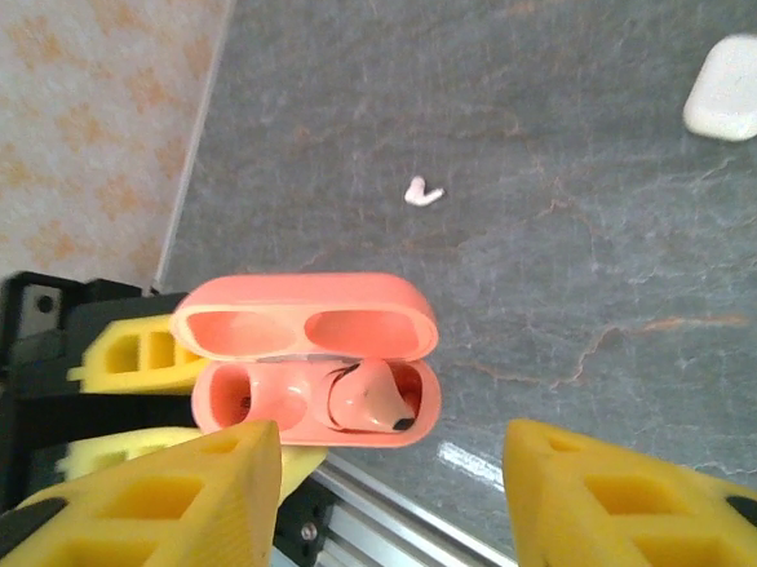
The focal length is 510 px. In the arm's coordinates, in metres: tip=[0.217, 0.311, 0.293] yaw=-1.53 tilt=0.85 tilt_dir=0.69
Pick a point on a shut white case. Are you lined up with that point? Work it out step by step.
Shut white case: at (739, 85)
Spot straight below the gripper: (643, 375)
Gap right in the image ≈ 0.070 m
Gap up in the image ≈ 0.166 m
Image right, in the arm's axes = (cos(yaw), sin(yaw)) = (cos(-1.53), sin(-1.53)) = (0.041, -0.999)
Image up, in the arm's axes = (-sin(yaw), cos(yaw)) = (0.999, 0.041)
Move = gap right · image right + gap up · image up = 0.070 · (0.041, -0.999) + 0.166 · (0.999, 0.041) = (0.169, -0.063) m
New position = tip + move = (0.217, 0.311) + (0.169, -0.063) = (0.386, 0.248) m
Distance to move = √(0.169² + (-0.063)²) = 0.180 m
Lined up (within 0.02 m)? 0.180 ≥ 0.02, so no
